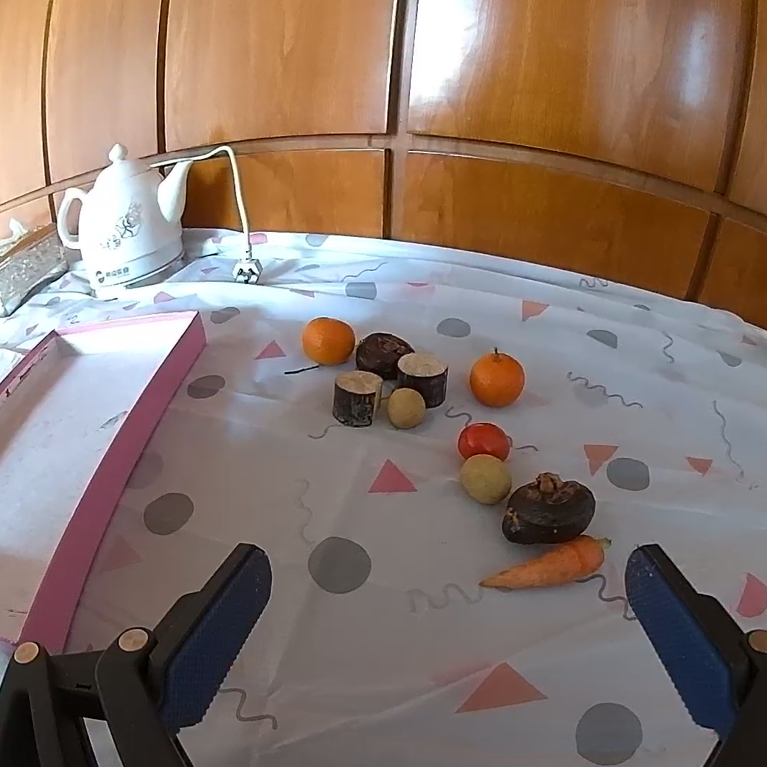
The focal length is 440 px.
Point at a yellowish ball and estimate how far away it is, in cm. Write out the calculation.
Position in the image: (486, 478)
Edges: (460, 479), (511, 479)
Apparent size = 511 - 460 = 51 px
Actual size ≈ 2.8 cm
Distance from the camera = focal length * actual size / apparent size = 440 * 2.8 / 51 = 24.2 cm
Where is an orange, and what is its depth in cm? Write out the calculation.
Position in the image: (327, 339)
Edges: (328, 317), (328, 365)
Apparent size = 365 - 317 = 48 px
Actual size ≈ 3.7 cm
Distance from the camera = focal length * actual size / apparent size = 440 * 3.7 / 48 = 33.9 cm
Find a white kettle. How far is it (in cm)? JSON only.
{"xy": [132, 209], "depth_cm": 39.1}
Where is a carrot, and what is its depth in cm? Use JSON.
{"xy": [577, 559], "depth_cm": 19.9}
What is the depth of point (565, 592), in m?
0.20
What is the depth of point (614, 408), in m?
0.33
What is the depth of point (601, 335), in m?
0.38
